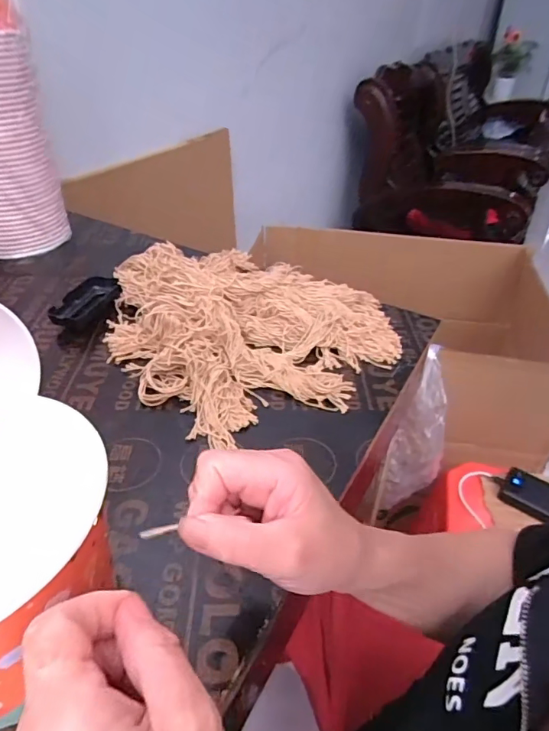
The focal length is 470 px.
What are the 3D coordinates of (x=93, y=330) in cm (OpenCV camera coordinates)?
(-23.2, -4.5, 61.2)

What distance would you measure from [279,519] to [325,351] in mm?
343

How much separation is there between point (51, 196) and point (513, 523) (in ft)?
3.06

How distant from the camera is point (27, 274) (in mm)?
740

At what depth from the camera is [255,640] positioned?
0.33 meters

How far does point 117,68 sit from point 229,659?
161.5cm

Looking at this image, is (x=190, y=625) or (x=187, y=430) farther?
(x=187, y=430)

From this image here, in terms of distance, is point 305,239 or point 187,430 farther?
point 305,239

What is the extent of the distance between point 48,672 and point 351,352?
457 millimetres

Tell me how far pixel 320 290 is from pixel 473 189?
5.031 ft

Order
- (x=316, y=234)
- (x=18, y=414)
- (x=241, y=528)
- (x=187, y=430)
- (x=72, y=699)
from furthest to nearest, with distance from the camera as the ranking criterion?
(x=316, y=234) > (x=187, y=430) > (x=18, y=414) > (x=241, y=528) > (x=72, y=699)

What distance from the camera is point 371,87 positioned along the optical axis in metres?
1.99

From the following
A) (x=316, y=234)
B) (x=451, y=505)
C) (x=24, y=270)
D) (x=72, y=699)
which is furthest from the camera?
(x=316, y=234)

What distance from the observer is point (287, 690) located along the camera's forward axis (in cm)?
70.8

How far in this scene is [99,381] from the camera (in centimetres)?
53.7

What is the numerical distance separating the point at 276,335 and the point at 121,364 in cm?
18.7

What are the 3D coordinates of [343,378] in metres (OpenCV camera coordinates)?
(0.079, 0.015, 0.536)

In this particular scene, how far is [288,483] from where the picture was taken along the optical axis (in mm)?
253

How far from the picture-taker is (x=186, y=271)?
617 millimetres

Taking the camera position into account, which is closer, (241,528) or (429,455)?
(241,528)

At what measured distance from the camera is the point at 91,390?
52.6 centimetres

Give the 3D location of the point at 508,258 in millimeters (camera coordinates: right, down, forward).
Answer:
(576, -263, 1160)

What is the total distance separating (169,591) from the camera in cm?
34.9
